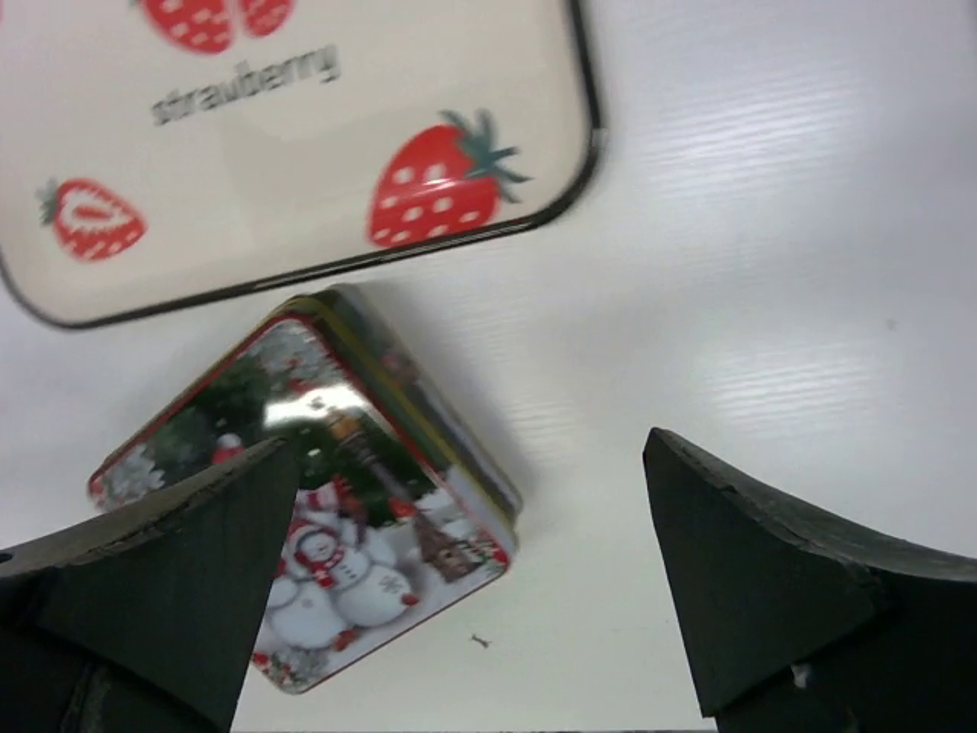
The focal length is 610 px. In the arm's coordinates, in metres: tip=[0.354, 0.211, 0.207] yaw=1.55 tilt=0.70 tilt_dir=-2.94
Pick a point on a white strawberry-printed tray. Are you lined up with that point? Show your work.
White strawberry-printed tray: pixel (202, 151)
Going straight down, the gripper lands at: (546, 344)
Offset right in the picture ≈ -0.186 m
Offset up in the picture ≈ 0.105 m
Picture right, in the arm's axes = (cos(yaw), sin(yaw)) = (cos(1.55), sin(1.55)) = (0.021, 1.000)
Picture up, in the arm's axes = (-sin(yaw), cos(yaw)) = (-1.000, 0.021)
Move = offset right × picture right + offset up × picture up = -0.186 × (0.021, 1.000) + 0.105 × (-1.000, 0.021) = (-0.109, -0.184) m
New position = tip + move = (0.354, 0.211) + (-0.109, -0.184) = (0.245, 0.027) m
Length of the move = √((-0.109)² + (-0.184)²) = 0.214 m
Lined up (within 0.02 m)? 0.214 ≥ 0.02, so no
